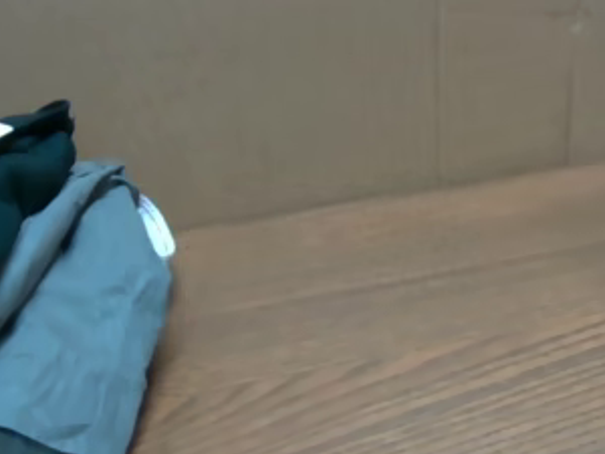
Operator: 100cm — is pixel (452, 136) closer than that to the camera? Write 1 for yes and 0 for no.
Robot: 1
Operator: Quick one: depth of pixel (547, 200)? [centimetres] Leave out the unit.
Robot: 59.6
Operator: Given 20cm, is pixel (81, 176) nearer the camera than that? Write 1 for yes and 0 for no.
Robot: 0
Operator: Say the depth of pixel (303, 440). [centimetres] Leave out the unit.
Robot: 35.1
Operator: In this picture, how far from the camera is pixel (184, 43)? [centimetres] Leave out the unit.
Robot: 56.3
Operator: Along the viewing direction, how far away is pixel (261, 233)? [centimetres] Leave out the unit.
Robot: 60.0
Operator: Would you say pixel (327, 162) lies more than 40cm from where the camera is? Write 1 for yes and 0 for no.
Robot: 1
